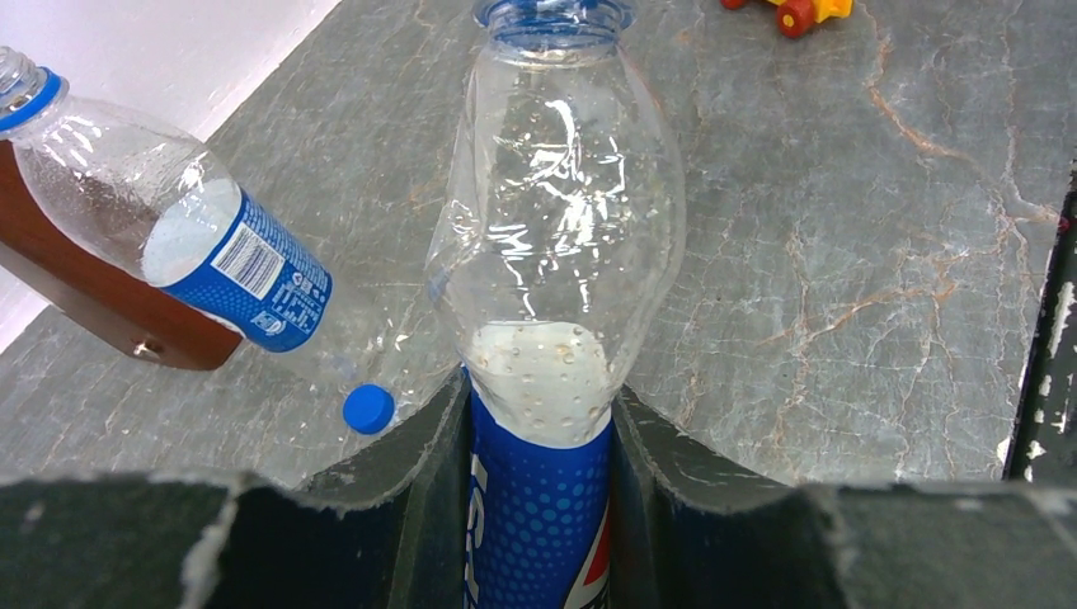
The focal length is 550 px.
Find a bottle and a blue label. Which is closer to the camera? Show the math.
Bottle: at (136, 190), depth ≈ 22.1 cm
Blue label: at (259, 284), depth ≈ 27.3 cm
Depths: 22.1 < 27.3
Answer: bottle
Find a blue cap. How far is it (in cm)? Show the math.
Position in the image: (368, 402)
Edge pixels: (351, 426), (385, 392)
Size in pixels = √((385 − 351)² + (426 − 392)²) = 48 px
Physical size ≈ 2.9 cm
Depth = focal length × physical size / size in pixels = 550 × 2.9 / 48 = 33.2 cm
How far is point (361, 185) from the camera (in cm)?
46.7
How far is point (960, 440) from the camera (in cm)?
25.5
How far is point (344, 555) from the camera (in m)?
0.049
